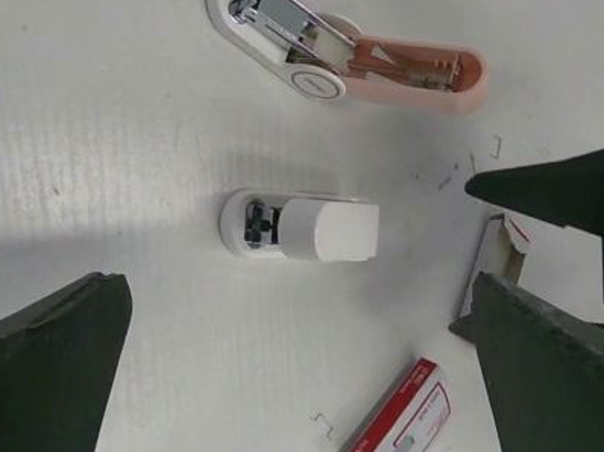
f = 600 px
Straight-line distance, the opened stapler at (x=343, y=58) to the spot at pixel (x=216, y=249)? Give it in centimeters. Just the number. 9.3
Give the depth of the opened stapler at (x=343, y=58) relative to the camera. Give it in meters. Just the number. 0.242
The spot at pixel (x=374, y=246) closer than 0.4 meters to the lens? Yes
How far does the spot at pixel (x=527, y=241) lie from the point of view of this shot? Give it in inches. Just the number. 14.7
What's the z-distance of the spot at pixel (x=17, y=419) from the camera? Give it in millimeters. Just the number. 95
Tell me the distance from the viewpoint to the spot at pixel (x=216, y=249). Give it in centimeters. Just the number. 23.3
